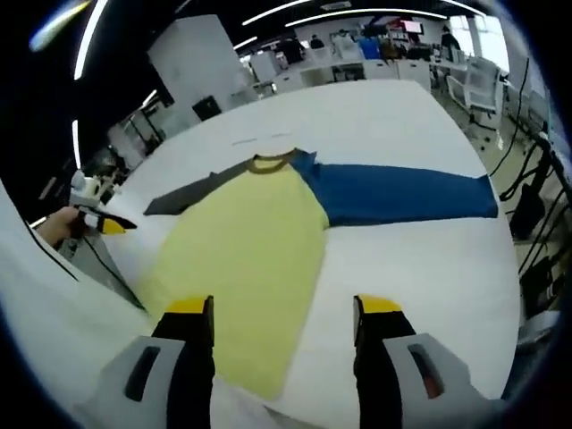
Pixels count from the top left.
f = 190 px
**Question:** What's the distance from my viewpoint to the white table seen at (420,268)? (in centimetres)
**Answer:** 17.1 cm

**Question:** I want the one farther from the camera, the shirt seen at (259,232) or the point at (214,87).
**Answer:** the point at (214,87)

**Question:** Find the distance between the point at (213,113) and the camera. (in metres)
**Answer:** 2.470 m

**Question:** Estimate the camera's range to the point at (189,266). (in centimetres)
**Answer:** 30.4 cm

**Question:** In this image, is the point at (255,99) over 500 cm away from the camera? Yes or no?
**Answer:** no

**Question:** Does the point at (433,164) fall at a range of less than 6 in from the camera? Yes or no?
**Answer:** no

